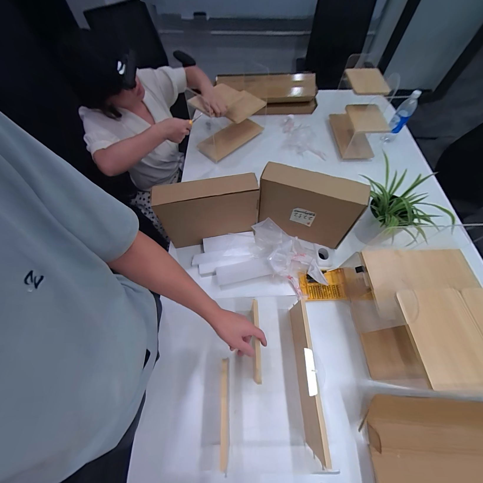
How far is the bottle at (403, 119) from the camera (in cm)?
102.1
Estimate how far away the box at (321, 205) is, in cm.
75.2
